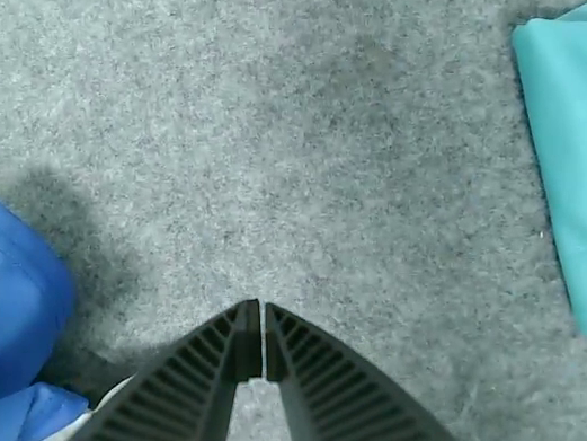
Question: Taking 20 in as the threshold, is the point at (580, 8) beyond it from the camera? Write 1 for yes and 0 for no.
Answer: 0

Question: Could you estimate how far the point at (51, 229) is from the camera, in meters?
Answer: 0.276 m

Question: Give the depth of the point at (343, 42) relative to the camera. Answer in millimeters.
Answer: 261 mm

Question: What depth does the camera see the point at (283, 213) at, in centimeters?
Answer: 26.2 cm

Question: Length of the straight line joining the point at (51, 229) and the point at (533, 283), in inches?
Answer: 9.9 in

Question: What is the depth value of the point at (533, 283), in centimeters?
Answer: 24.9 cm

